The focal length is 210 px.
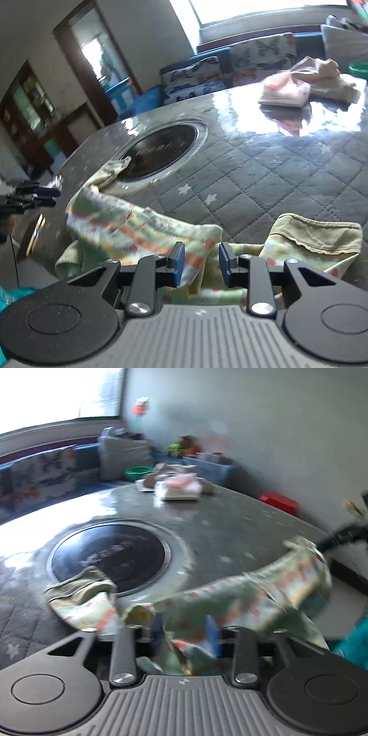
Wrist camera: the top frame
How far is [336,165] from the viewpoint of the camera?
0.774 ft

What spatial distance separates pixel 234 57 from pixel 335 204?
1835 mm

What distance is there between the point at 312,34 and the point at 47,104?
3927mm

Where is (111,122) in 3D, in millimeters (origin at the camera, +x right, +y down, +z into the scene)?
(-1087, -920, 2902)

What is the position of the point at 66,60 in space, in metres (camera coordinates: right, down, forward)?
(-1.690, -1.741, 2.242)

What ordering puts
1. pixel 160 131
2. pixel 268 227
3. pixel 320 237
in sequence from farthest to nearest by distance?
pixel 160 131, pixel 268 227, pixel 320 237

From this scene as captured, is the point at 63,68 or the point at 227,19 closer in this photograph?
the point at 227,19

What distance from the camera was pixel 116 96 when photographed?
10.545 ft

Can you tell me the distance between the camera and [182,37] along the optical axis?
5.850 feet

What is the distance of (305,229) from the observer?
0.606 feet

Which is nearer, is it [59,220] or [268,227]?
[268,227]

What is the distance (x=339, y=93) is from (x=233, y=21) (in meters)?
2.338

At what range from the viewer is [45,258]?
37.6cm

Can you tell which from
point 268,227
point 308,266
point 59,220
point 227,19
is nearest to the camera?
point 308,266

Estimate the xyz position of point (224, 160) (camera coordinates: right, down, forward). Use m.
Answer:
(0.067, -0.039, 0.348)

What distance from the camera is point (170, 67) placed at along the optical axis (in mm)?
1917

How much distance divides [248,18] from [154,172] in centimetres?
249.1

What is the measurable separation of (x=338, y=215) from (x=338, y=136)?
16.8 cm

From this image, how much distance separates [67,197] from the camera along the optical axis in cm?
55.9

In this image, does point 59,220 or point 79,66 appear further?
point 79,66

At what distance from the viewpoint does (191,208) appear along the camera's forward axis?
0.298m

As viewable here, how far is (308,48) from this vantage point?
1.301m

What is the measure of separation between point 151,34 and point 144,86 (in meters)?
0.642
